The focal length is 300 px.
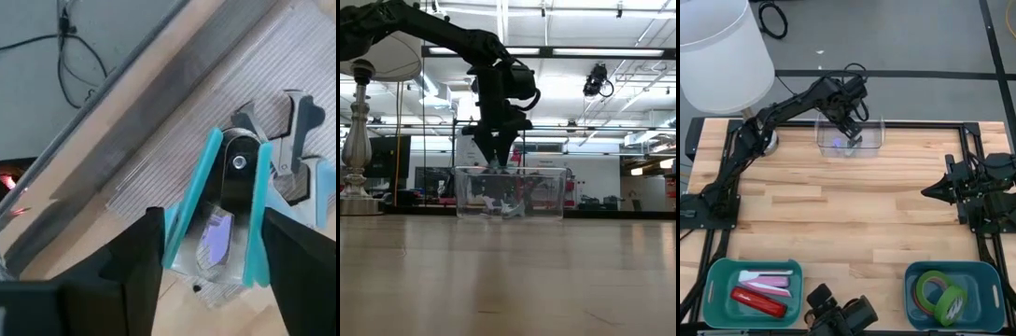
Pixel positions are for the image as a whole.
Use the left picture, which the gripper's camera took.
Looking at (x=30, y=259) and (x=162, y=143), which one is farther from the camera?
(x=30, y=259)

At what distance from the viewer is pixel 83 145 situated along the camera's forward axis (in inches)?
8.18

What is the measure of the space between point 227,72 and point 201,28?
0.111 ft

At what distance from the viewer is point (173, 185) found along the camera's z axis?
0.719 feet

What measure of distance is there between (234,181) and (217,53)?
0.12m

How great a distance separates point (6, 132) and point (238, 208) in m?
1.24

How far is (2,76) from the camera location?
45.27 inches

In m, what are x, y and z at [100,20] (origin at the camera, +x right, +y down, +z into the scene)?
(-0.236, -0.517, 1.078)

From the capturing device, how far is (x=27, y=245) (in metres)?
0.23

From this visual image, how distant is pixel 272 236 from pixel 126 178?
148mm

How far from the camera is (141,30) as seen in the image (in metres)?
1.06

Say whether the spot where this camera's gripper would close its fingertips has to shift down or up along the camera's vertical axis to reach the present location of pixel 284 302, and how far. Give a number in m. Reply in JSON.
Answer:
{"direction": "down", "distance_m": 0.018}

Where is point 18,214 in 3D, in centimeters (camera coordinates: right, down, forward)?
(-10.4, 3.2, 21.6)

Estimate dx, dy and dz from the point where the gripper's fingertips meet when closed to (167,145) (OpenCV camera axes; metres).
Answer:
(-0.017, -0.036, 0.108)

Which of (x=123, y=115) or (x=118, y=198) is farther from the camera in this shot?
(x=118, y=198)

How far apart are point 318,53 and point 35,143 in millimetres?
1128

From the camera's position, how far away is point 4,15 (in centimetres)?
112.6

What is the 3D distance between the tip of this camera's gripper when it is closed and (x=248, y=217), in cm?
1.3

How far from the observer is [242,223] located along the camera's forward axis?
0.11 m

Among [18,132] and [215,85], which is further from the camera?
[18,132]

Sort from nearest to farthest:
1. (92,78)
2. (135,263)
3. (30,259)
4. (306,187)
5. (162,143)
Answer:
1. (135,263)
2. (306,187)
3. (162,143)
4. (30,259)
5. (92,78)

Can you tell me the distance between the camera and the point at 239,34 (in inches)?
7.78

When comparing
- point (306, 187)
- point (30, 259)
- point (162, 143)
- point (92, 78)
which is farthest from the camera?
point (92, 78)

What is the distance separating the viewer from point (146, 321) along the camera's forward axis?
80mm

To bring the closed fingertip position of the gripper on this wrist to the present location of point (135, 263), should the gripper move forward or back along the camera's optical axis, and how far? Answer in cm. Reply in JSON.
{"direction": "back", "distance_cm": 4.1}

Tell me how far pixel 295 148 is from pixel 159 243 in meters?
0.13

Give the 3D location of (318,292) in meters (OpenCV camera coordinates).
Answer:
(0.034, 0.028, 0.065)
